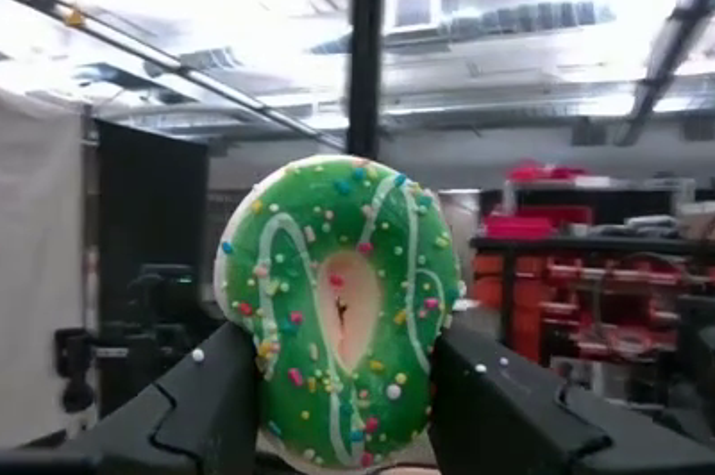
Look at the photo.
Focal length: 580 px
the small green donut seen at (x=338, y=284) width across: 3cm.
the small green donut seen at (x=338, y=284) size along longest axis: 5cm.
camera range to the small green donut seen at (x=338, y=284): 9cm.
